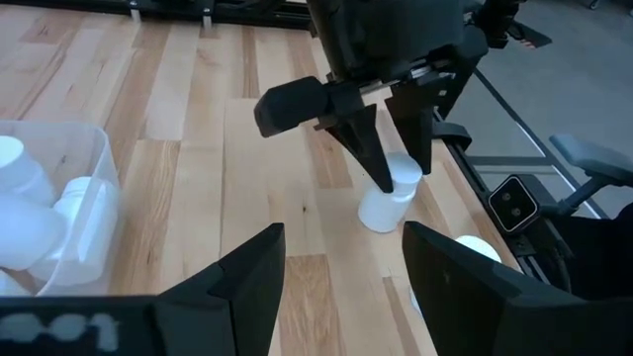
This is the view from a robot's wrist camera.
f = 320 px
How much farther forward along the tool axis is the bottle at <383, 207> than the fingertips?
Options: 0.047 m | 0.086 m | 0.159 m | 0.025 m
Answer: 0.159 m
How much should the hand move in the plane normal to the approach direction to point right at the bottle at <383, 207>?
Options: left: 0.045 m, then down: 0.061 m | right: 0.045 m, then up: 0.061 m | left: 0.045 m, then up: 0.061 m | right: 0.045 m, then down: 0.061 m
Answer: right: 0.045 m, then down: 0.061 m
